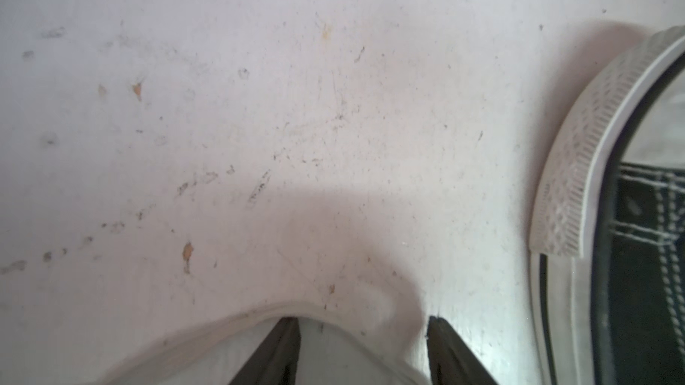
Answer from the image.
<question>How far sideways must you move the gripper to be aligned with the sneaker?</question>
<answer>Right by 8.9 centimeters</answer>
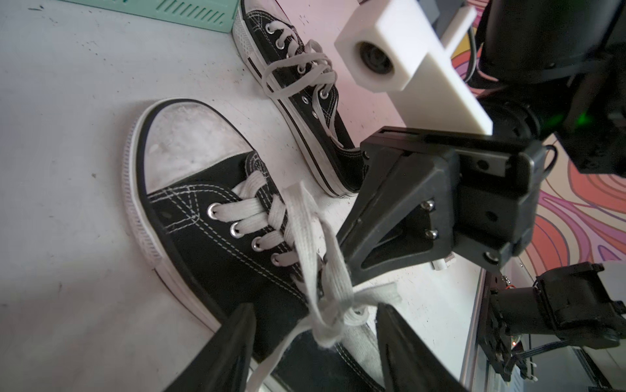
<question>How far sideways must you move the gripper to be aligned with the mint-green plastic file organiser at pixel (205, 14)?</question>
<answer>Left by 10.4 centimeters</answer>
